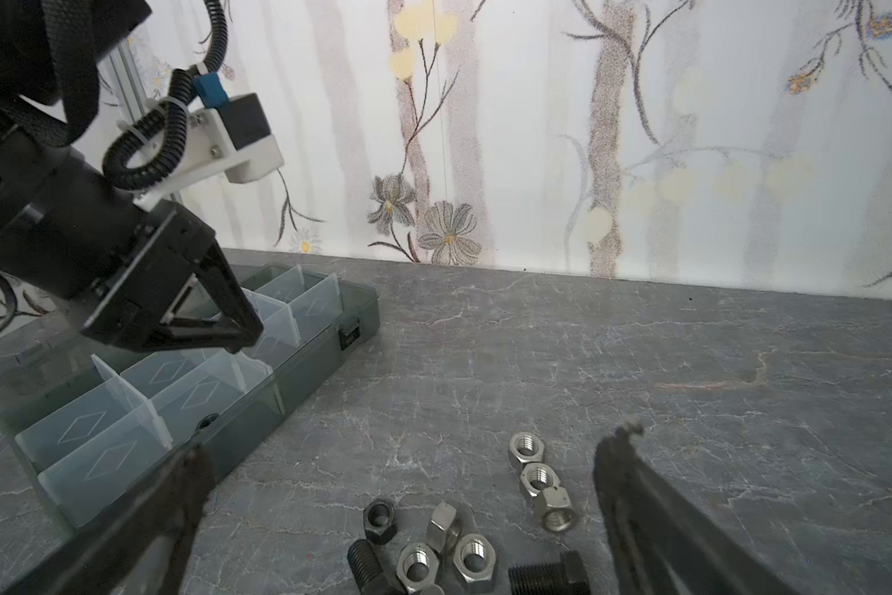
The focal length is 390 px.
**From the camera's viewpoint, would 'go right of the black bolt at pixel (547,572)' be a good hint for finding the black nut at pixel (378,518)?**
no

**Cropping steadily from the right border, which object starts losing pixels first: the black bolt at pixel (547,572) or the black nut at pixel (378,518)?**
the black bolt

